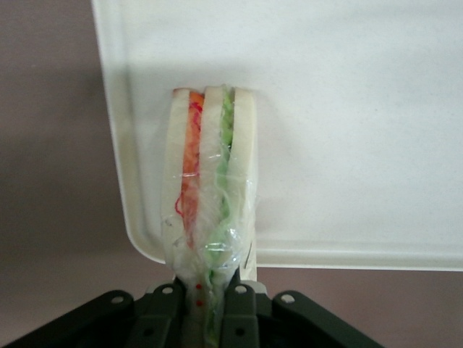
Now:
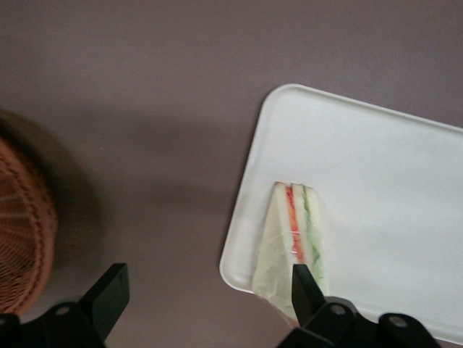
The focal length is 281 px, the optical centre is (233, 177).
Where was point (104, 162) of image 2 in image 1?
out of view
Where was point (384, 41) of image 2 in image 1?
out of view
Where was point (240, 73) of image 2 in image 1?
out of view
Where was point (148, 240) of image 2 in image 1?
[10, 221]
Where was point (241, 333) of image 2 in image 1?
hidden
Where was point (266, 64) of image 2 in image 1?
out of view
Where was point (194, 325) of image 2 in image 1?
hidden
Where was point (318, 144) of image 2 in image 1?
out of view
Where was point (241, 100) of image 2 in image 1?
out of view
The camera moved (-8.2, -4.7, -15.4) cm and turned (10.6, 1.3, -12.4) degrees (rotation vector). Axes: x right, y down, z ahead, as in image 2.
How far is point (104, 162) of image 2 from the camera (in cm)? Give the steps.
Match in image 1: out of view, so can't triangulate
Estimated depth ≈ 34.6 cm
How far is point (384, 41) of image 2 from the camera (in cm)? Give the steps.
Match in image 1: out of view, so can't triangulate
Estimated depth ≈ 29.8 cm
